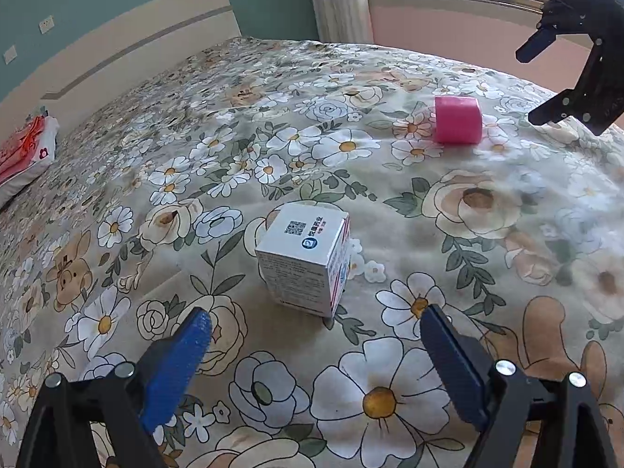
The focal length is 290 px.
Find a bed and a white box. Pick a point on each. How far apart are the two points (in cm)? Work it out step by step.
Bed: pixel (478, 213), depth: about 21.3 cm
White box: pixel (302, 264), depth: about 14.7 cm
Offset across the image: about 14.7 cm
Depth offset = 21.3 - 14.7 = 6.6 cm
Distance = sqrt(offset across the image^2 + depth offset^2) = sqrt(14.7^2 + 6.6^2) = 16.1 cm
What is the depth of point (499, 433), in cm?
4.4
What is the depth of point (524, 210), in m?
0.200
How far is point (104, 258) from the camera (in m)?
0.268
